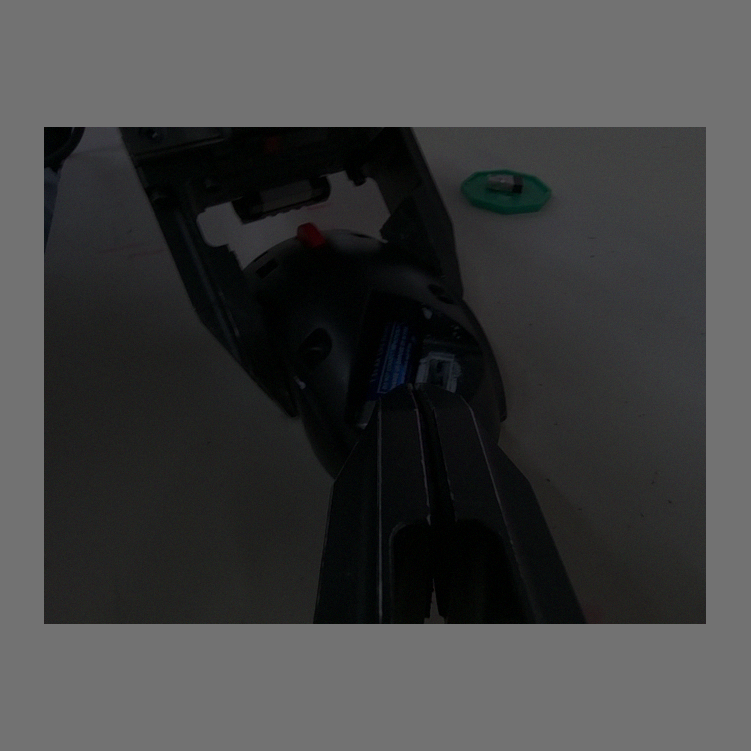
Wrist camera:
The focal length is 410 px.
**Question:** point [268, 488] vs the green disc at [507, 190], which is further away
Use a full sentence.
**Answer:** Depth comparison of point [268, 488] and the green disc at [507, 190]: the farther is the green disc at [507, 190].

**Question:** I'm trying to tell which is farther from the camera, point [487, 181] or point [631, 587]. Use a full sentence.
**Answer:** Depth comparison of point [487, 181] and point [631, 587]: the farther is point [487, 181].

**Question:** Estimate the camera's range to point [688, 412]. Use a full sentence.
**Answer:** Along the camera's viewing axis, point [688, 412] is 11.6 centimeters out.

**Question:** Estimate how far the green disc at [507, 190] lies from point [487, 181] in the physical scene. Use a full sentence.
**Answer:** distance from point [487, 181] to the green disc at [507, 190] is roughly 1.2 centimeters

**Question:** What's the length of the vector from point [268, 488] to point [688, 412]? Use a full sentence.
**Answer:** As the crow flies, point [268, 488] to point [688, 412] is 11.9 centimeters.

